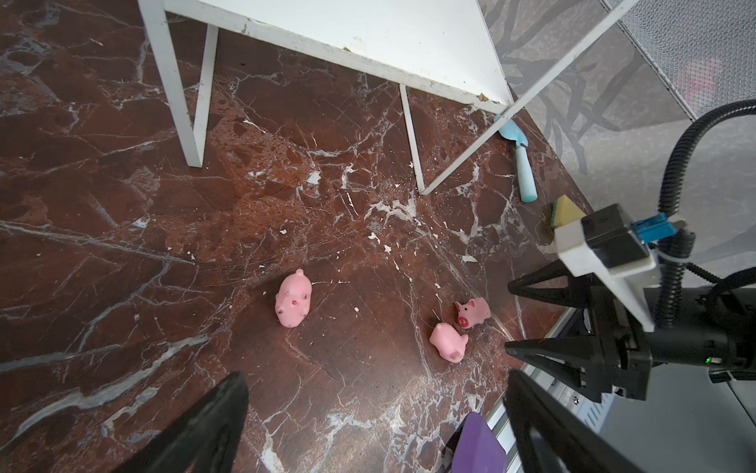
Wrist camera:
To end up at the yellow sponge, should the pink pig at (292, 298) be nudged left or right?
right

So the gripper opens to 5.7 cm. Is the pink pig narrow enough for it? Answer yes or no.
yes

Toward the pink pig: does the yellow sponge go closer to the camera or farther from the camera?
closer

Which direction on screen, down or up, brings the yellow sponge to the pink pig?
down

